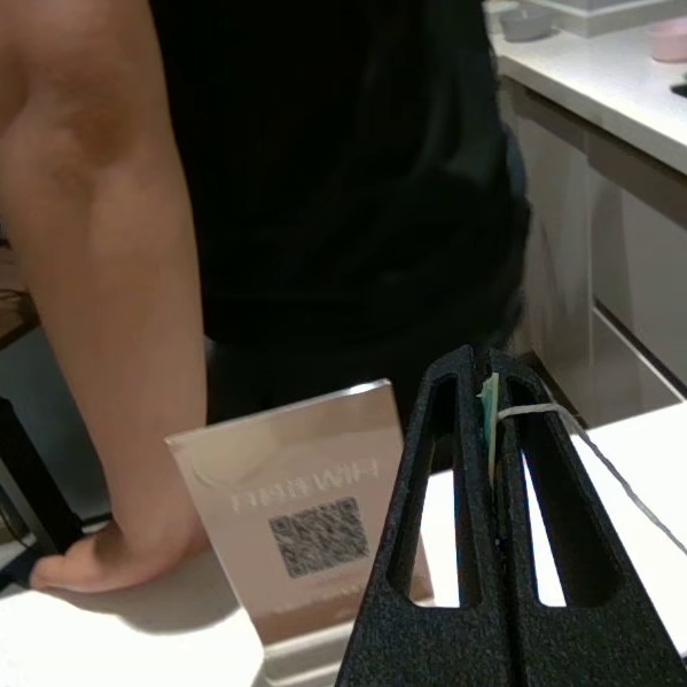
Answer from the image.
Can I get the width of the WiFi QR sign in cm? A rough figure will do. 4
